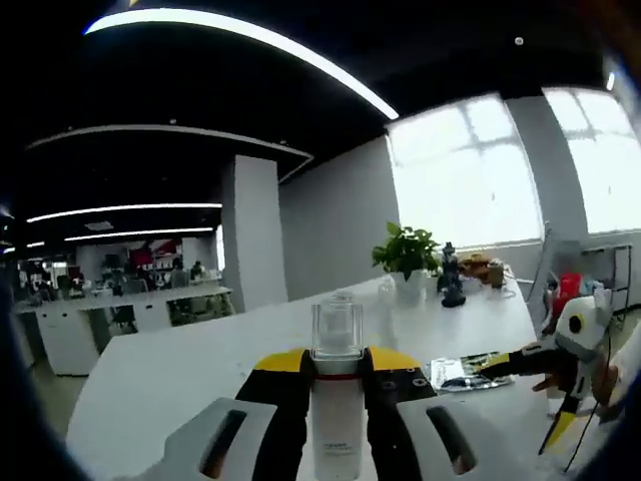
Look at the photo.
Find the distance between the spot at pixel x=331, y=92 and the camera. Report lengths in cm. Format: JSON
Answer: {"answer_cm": 190.9}
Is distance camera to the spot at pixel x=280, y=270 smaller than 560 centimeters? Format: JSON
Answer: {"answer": true}
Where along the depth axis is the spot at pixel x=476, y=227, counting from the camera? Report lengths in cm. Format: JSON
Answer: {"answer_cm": 188.5}
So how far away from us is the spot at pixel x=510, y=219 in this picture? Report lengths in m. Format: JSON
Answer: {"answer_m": 1.605}
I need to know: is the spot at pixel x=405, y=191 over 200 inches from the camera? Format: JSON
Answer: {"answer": false}
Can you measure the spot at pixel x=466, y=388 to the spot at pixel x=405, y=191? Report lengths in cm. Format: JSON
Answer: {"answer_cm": 247.9}
